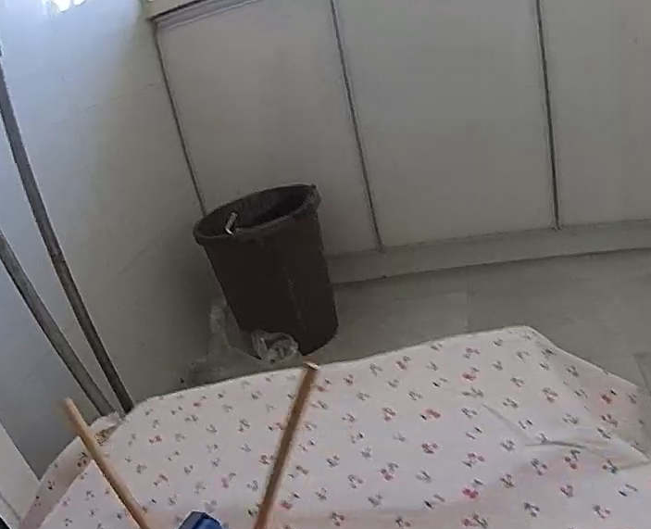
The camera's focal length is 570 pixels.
Tell which is farther away: the point at (452, 446) or the point at (202, 318). the point at (202, 318)
The point at (43, 37) or the point at (185, 355): which one is farther away from the camera? the point at (185, 355)
Find the distance between the point at (474, 470) and the camera. Give it in inches. Round it. Write numbers in words. seventeen inches
